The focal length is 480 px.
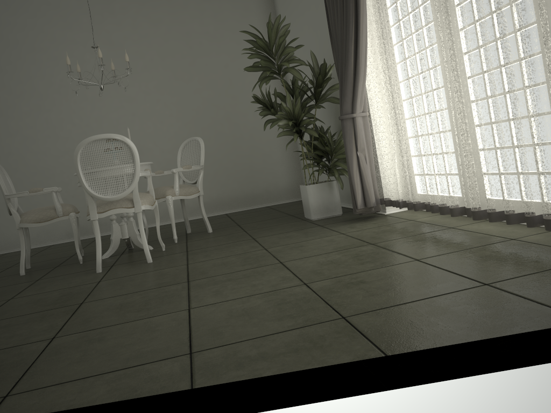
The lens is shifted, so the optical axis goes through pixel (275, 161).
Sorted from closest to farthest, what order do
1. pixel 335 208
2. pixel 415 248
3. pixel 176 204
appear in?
pixel 415 248 → pixel 335 208 → pixel 176 204

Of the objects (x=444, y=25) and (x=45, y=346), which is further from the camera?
(x=444, y=25)

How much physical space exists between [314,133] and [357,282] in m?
2.47

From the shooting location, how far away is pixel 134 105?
22.6ft

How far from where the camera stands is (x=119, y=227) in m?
4.55

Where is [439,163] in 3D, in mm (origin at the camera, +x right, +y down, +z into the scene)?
(1106, 11, 3195)

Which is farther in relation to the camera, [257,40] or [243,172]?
[243,172]

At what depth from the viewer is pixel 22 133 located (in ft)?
21.7

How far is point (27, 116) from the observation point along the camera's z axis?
21.7 feet

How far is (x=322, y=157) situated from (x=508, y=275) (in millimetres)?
3222

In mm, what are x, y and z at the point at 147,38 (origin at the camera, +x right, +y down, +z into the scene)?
(-1881, -1806, 6962)

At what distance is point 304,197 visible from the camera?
4.88 m

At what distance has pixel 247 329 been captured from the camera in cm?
186

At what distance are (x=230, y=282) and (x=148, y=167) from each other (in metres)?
2.20

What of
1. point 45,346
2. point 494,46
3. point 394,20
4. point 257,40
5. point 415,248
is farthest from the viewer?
point 257,40

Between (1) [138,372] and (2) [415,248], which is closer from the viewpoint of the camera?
(1) [138,372]

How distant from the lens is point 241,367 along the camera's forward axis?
1520 mm

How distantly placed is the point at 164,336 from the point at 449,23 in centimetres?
230

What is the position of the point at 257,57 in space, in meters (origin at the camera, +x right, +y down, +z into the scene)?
(-0.18, -1.01, 4.61)

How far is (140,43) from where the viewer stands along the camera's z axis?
6941 mm

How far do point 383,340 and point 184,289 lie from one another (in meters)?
1.45

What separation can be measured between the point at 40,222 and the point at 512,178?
3811mm

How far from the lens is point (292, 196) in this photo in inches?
287
